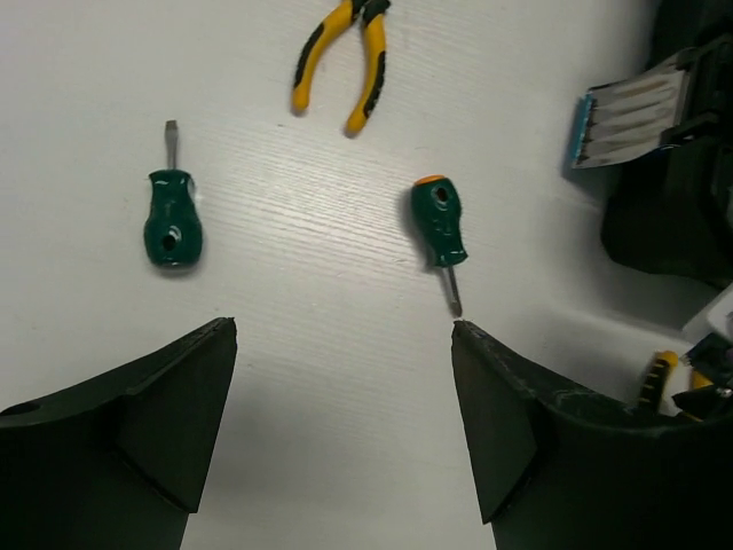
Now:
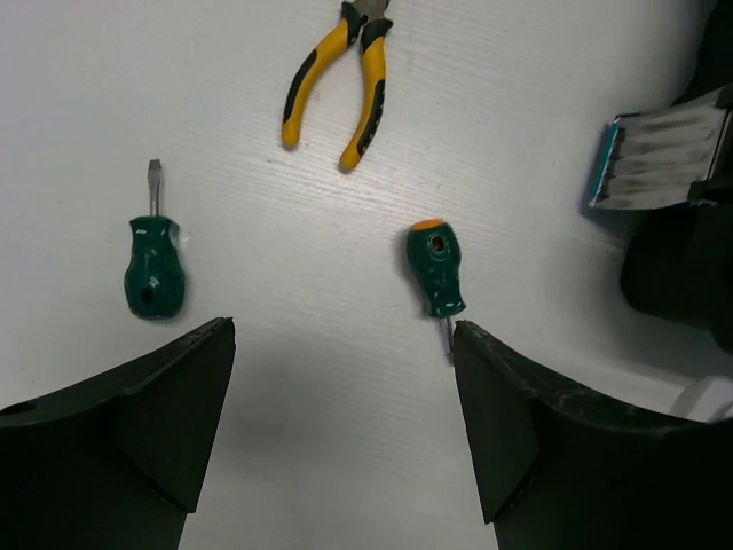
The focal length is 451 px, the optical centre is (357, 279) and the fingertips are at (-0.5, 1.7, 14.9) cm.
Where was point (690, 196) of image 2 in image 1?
[661, 143]
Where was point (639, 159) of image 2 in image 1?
[613, 123]
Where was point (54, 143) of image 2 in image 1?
[71, 106]
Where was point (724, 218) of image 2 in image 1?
[694, 154]
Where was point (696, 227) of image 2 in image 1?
[669, 169]
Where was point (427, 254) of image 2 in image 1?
[432, 204]
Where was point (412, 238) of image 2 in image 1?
[416, 191]
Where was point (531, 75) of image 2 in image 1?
[512, 53]
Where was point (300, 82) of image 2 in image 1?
[309, 52]
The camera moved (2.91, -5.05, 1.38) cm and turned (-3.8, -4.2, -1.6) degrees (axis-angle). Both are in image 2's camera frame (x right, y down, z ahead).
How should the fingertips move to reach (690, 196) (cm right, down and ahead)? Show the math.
In image 1: (661, 143)
Lens distortion: small
With the camera's turn undone = (661, 143) rotated by (3.8, 4.2, 1.6) degrees = (724, 111)
Parallax in y = 111 - 196 = -85 px
Pixels from centre = 111 - 279 = -168 px
Depth = (focal length * move down - pixels from centre * move ahead) / parallax = (451 * (-5.05) - (-168) * 1.38) / (-85) = (-2277.55 - (-231.84)) / (-85) = -2045.71 / (-85) = 24.1 cm
Right of the camera ≈ 18.0 cm
Down from the camera ≈ -4.5 cm
Offset = (right, down, depth) - fingertips = (18.0, -4.5, 24.1) - (-0.5, 1.7, 14.9) = (18.5, -6.2, 9.2) cm
Between the fingers? no
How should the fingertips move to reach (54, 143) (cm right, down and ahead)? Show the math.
In image 1: (71, 106)
Lens distortion: small
With the camera's turn undone = (71, 106) rotated by (3.8, 4.2, 1.6) degrees = (113, 72)
Parallax in y = 72 - 143 = -71 px
Pixels from centre = 72 - 279 = -207 px
Depth = (focal length * move down - pixels from centre * move ahead) / parallax = (451 * (-5.05) - (-207) * 1.38) / (-71) = (-2277.55 - (-285.66)) / (-71) = -1991.89 / (-71) = 28.1 cm
Right of the camera ≈ -19.2 cm
Down from the camera ≈ -8.5 cm
Offset = (right, down, depth) - fingertips = (-19.2, -8.5, 28.1) - (-0.5, 1.7, 14.9) = (-18.7, -10.2, 13.2) cm
Between the fingers? no
